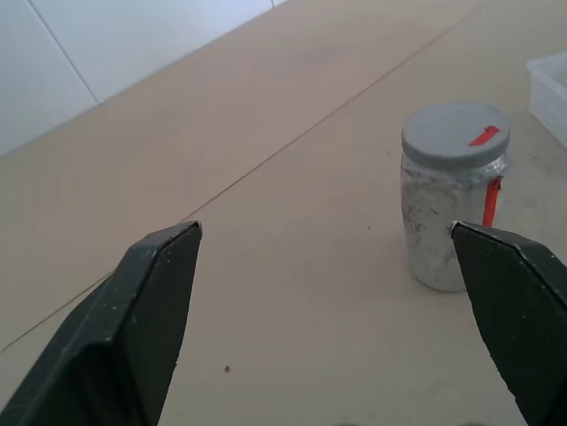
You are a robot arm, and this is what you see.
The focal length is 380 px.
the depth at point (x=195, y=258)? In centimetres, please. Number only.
10.0
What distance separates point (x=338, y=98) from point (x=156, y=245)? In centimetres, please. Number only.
41.2
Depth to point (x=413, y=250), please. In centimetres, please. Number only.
23.3
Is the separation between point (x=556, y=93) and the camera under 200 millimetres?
No.
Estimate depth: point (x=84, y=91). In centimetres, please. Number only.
66.3
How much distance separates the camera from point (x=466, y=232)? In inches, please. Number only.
3.8
